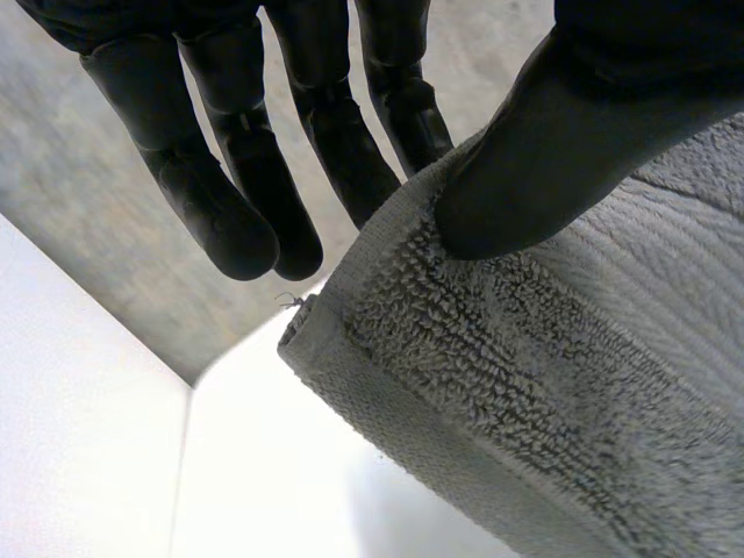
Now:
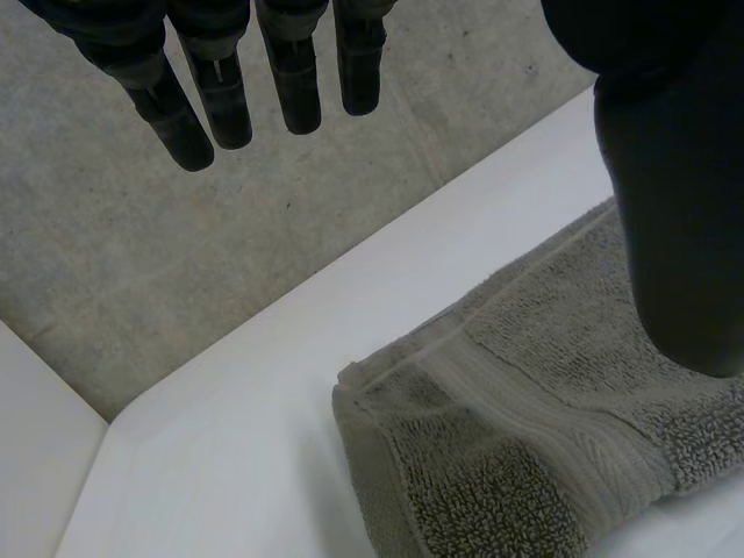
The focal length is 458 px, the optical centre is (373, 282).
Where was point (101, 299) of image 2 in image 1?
[177, 272]
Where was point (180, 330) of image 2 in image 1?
[251, 299]
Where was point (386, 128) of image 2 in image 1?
[447, 88]
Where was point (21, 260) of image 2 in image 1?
[102, 238]
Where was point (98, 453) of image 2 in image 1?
[189, 416]
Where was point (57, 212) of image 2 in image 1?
[132, 189]
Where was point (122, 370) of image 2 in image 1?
[199, 337]
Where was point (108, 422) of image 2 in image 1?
[191, 386]
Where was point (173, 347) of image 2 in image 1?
[245, 314]
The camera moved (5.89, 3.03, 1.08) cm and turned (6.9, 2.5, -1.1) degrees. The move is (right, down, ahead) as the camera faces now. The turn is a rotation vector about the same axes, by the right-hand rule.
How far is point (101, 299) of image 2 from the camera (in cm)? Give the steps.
In image 1: (177, 272)
Lens distortion: small
Without the rotation = (177, 272) rotated by (-6.9, -2.5, 1.1) degrees = (152, 324)
Disparity in x = 152 - 101 = 51 px
Pixels from centre = 152 - 373 = -221 px
Depth = (focal length × move right - pixels from centre × move ahead) / disparity = (458 × 5.89 - (-221) × 1.08) / 51 = (2697.62 - (-238.68)) / 51 = 2936.3 / 51 = 57.6 cm
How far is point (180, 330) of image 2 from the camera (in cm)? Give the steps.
In image 1: (251, 299)
Lens distortion: small
Without the rotation = (251, 299) rotated by (-6.9, -2.5, 1.1) degrees = (227, 353)
Disparity in x = 227 - 180 = 47 px
Pixels from centre = 227 - 373 = -146 px
Depth = (focal length × move right - pixels from centre × move ahead) / disparity = (458 × 5.89 - (-146) × 1.08) / 47 = (2697.62 - (-157.68)) / 47 = 2855.3 / 47 = 60.8 cm
